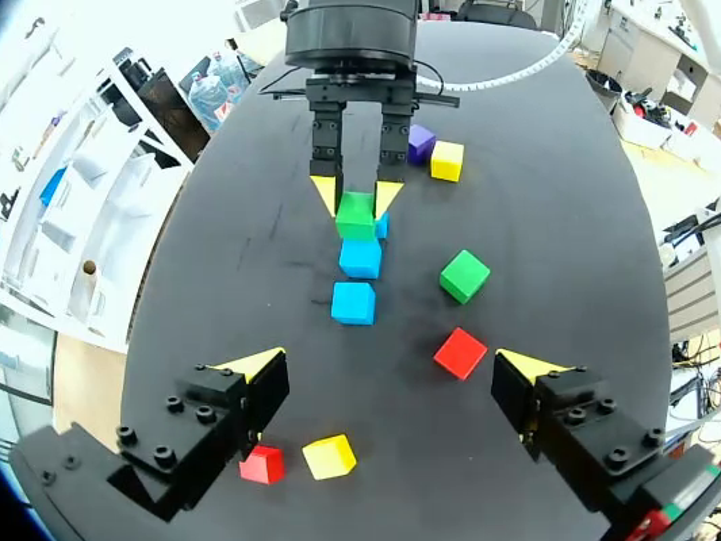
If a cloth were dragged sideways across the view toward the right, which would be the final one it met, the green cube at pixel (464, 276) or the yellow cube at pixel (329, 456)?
the green cube

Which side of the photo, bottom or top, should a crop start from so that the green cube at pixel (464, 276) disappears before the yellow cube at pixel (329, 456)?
top

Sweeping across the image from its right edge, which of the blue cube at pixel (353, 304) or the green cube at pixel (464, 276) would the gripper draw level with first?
the green cube

